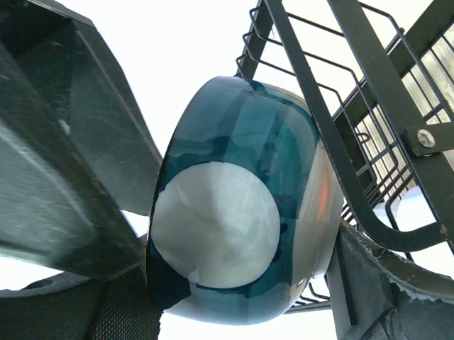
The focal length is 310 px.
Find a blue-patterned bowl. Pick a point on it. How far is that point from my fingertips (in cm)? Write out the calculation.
Where the fingertips would meet: pixel (255, 224), depth ≈ 14.8 cm
Blue-patterned bowl: pixel (247, 210), depth ≈ 9.6 cm
Forward = object depth - fingertip depth = 9.6 - 14.8 = -5.2 cm
Right of the fingertips ≈ 0.0 cm
Down from the fingertips ≈ -1.3 cm
Straight-line distance = √(forward² + right² + down²) = √((-5.2)² + 0.0² + (-1.3)²) = 5.4 cm
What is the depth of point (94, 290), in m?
0.07
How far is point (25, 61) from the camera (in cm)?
11.0
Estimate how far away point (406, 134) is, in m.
0.12
